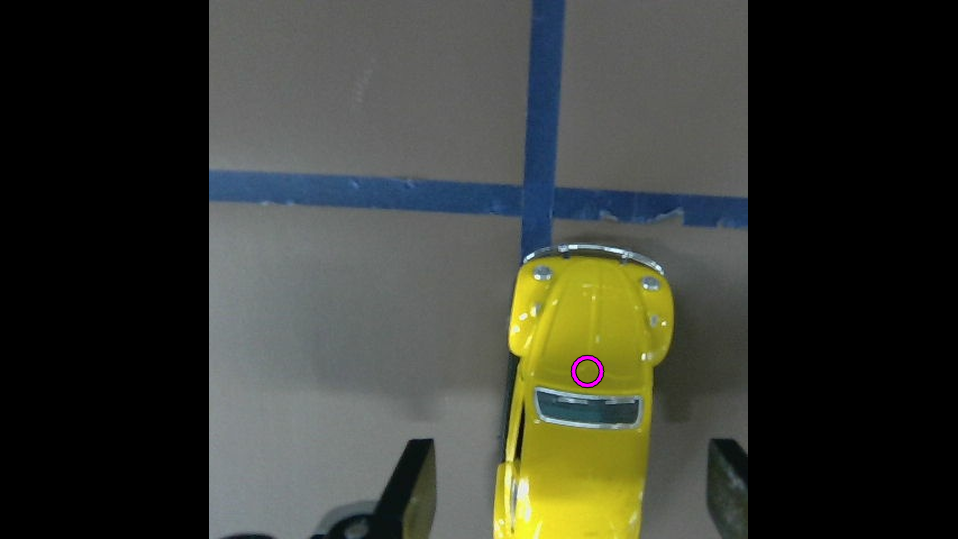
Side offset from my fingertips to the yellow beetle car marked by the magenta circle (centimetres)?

0.3 centimeters right, approximately.

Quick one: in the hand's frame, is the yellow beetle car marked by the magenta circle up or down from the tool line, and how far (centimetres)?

Roughly 3.4 centimeters up.

